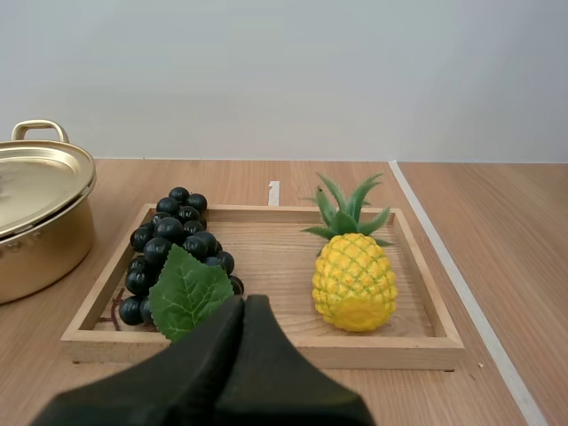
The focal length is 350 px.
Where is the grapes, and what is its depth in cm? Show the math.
Location: (173, 235)
Edge pixels: (157, 225), (183, 232)
Size in pixels = √((183 - 157)² + (232 - 225)²) = 27 px
True size ≈ 2.0 cm
Depth = focal length · true size / size in pixels = 350 · 2.0 / 27 = 25.9 cm
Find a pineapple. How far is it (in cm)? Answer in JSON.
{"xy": [354, 282], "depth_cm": 21.6}
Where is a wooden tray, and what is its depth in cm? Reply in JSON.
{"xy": [333, 352], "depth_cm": 22.4}
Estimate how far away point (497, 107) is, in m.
0.44
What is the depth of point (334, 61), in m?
0.41
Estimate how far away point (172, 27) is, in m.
0.39
